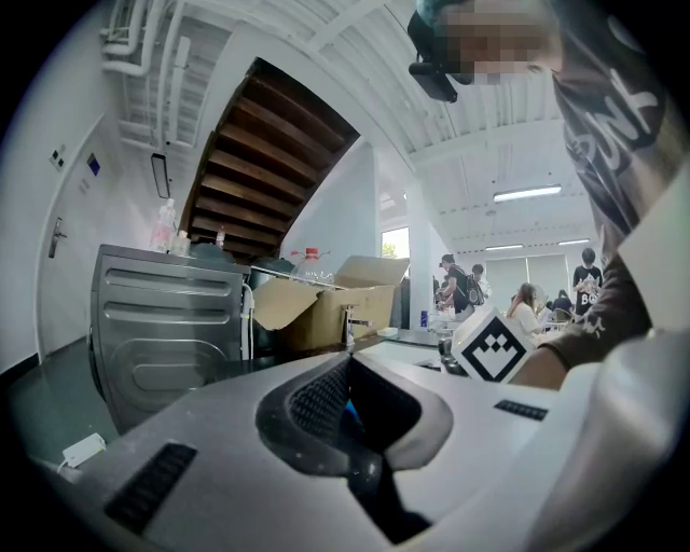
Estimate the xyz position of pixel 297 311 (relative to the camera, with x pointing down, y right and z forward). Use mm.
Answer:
(130, -176, 547)

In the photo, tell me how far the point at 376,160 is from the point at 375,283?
137.1cm

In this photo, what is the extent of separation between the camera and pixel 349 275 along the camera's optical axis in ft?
4.29

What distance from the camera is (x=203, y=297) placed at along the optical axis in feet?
1.36

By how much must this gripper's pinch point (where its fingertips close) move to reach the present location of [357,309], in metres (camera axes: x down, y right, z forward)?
(0.119, 0.040, 0.653)

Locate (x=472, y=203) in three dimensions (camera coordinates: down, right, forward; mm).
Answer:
(-1418, 2500, 2615)

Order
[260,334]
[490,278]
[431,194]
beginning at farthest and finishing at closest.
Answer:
[490,278] → [431,194] → [260,334]

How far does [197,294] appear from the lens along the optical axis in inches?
15.91

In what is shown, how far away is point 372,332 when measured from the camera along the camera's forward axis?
2.841ft

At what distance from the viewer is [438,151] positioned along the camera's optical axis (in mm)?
1577

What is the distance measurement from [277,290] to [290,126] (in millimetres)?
1637

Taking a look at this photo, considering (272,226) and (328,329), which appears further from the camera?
(272,226)

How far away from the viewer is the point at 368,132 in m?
1.33

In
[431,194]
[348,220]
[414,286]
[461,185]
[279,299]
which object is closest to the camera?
[279,299]

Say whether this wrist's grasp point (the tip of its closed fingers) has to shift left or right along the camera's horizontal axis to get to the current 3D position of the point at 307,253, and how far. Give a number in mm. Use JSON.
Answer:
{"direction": "left", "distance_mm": 217}

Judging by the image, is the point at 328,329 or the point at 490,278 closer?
the point at 328,329

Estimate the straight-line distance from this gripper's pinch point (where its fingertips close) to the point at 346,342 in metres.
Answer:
0.59

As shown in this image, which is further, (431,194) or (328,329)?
(431,194)

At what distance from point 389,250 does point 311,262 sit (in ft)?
11.81

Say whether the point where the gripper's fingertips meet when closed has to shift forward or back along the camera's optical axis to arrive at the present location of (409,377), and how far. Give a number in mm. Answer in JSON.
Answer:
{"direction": "back", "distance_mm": 42}

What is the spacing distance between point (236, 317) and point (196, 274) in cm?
19.7

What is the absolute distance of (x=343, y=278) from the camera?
51.41 inches

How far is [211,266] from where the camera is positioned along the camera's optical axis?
44.4 centimetres

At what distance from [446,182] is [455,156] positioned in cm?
76.7

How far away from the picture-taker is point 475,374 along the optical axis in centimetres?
11.3

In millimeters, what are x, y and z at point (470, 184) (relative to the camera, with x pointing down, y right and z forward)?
(-1509, 2077, 2146)

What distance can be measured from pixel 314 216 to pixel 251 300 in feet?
5.46
